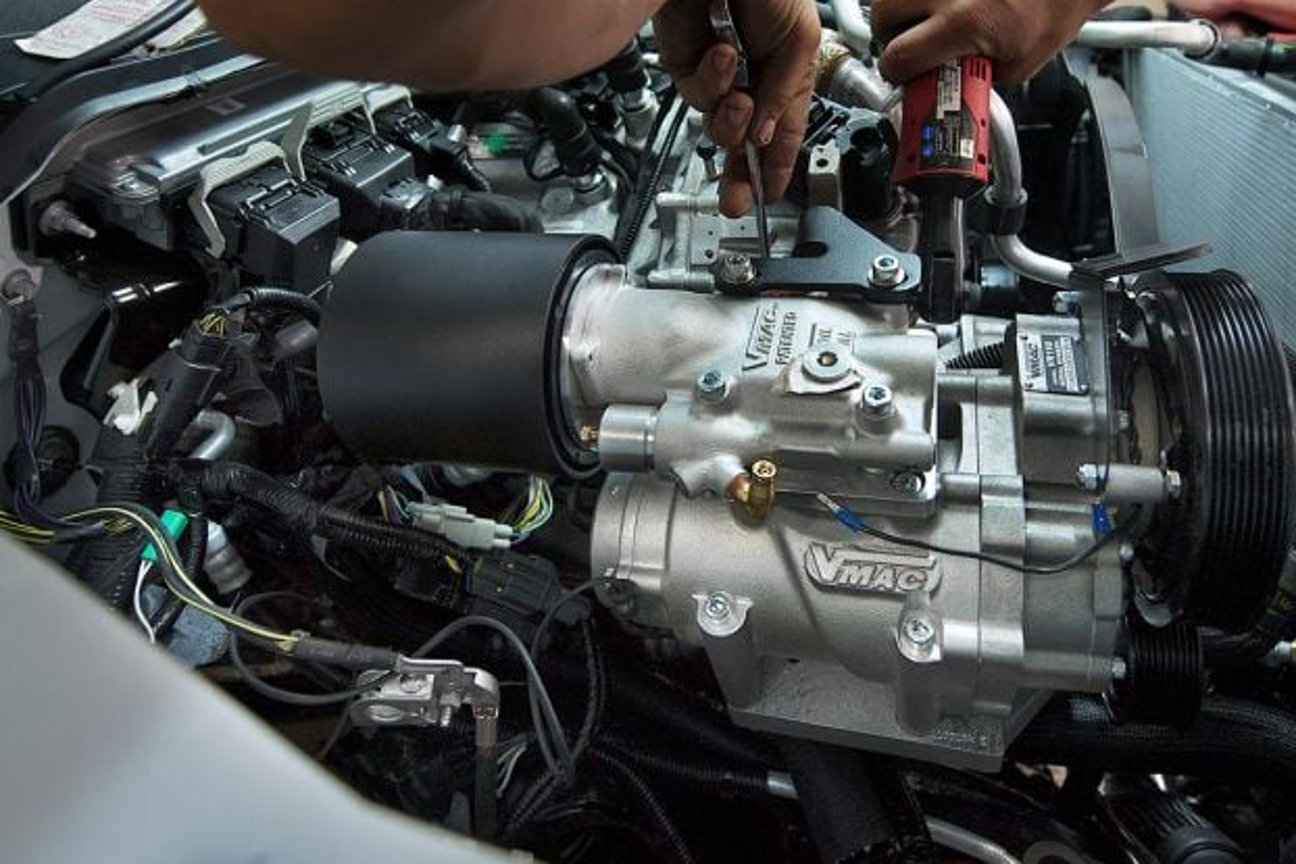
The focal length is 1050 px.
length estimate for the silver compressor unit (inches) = 17.8
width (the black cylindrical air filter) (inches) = 4.3
